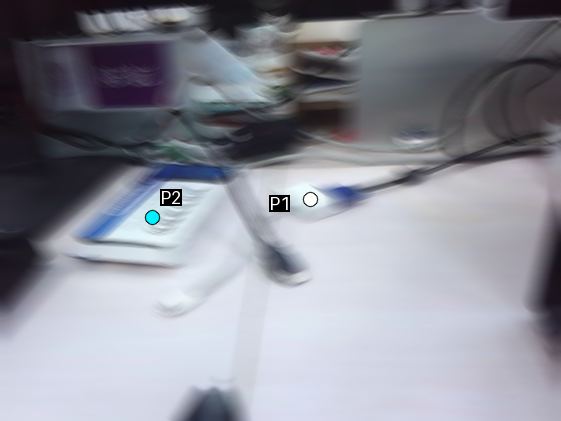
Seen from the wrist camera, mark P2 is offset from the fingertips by 0.10 meters to the left.
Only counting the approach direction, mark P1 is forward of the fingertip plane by 0.37 meters.
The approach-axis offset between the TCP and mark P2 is 0.33 meters.
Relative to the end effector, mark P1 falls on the right.
